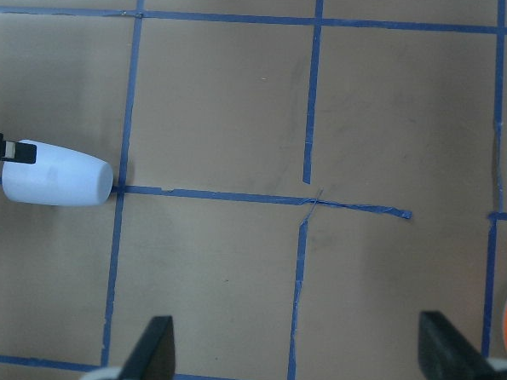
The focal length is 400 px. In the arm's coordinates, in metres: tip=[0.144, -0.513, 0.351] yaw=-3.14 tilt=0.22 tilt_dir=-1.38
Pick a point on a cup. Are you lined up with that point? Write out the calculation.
Cup: at (66, 177)
Going straight down, the gripper lands at: (288, 254)
Error right in the image ≈ -0.259 m
Error up in the image ≈ 0.097 m
Image right, in the arm's axes = (cos(yaw), sin(yaw)) = (cos(-3.14), sin(-3.14)) = (-1.000, -0.002)
Image up, in the arm's axes = (-sin(yaw), cos(yaw)) = (0.002, -1.000)
Move = error right * image right + error up * image up = -0.259 * (-1.000, -0.002) + 0.097 * (0.002, -1.000) = (0.259, -0.096) m
New position = tip + move = (0.144, -0.513) + (0.259, -0.096) = (0.403, -0.609) m
Length of the move = sqrt(0.259^2 + (-0.096)^2) = 0.276 m
Lined up (within 0.02 m)? 0.276 >= 0.02, so no
